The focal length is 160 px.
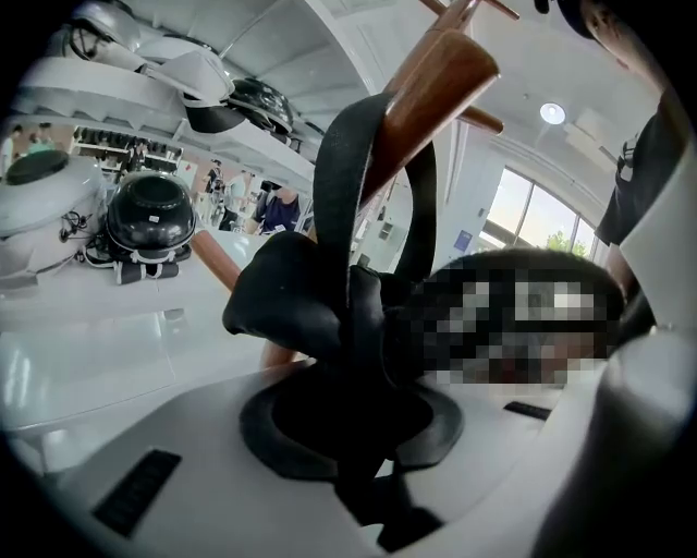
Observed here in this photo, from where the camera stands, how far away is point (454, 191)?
3307mm

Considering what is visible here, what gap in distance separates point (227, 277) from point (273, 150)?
1.355ft

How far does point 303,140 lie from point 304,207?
830 mm

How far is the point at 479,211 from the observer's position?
352.8cm

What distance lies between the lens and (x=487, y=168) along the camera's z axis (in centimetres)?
325.5

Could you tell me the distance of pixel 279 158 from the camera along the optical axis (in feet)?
1.193

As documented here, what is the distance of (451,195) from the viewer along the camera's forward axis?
355.7 cm

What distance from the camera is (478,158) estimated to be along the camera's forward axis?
325.8 cm

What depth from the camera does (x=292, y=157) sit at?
0.392 m

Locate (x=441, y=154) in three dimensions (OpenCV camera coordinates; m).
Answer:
(1.224, -1.664, 1.738)

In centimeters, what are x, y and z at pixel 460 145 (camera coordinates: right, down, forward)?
(158.6, -191.9, 173.5)

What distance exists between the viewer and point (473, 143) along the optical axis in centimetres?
318.7

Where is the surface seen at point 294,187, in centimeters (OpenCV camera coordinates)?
(-40.7, -66.5, 109.3)

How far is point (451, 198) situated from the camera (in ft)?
11.986
